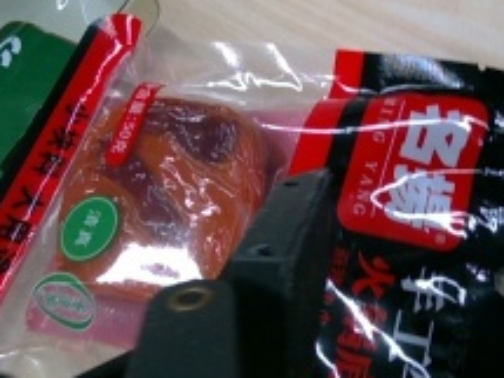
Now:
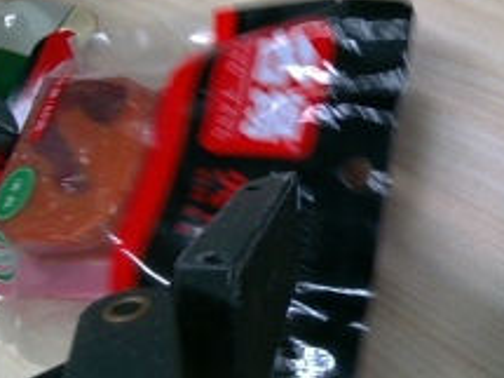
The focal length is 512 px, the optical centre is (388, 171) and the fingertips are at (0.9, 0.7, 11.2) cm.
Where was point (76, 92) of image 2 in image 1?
[166, 113]
